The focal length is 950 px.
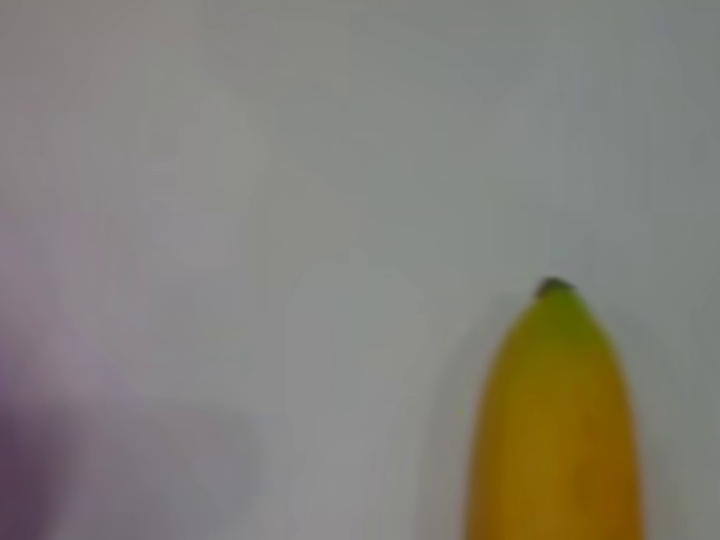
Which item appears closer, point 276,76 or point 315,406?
point 315,406

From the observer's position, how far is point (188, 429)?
0.241 m

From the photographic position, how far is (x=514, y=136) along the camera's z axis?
0.951 ft

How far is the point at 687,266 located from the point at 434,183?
0.075 meters

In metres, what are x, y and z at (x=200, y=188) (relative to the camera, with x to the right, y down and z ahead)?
(-0.046, -0.024, 0.278)

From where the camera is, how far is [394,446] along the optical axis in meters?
0.240

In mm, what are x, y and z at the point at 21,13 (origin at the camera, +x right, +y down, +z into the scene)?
(-108, -82, 309)

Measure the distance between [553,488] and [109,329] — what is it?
0.407 feet

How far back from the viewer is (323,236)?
27.1 cm

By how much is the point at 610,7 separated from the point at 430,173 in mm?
91

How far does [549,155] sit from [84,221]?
0.137 metres

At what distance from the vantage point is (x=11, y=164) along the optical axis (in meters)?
0.281

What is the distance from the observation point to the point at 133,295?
260mm

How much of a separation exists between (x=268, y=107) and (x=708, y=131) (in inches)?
5.27

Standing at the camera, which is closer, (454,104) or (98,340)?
(98,340)

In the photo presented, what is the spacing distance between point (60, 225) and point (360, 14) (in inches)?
4.61

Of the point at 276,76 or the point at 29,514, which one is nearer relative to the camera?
the point at 29,514

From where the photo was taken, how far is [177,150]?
0.934ft

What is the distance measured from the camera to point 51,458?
0.236 metres

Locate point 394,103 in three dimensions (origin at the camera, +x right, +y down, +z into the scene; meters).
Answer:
(0.011, -0.052, 0.295)

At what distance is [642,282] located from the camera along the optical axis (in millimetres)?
265
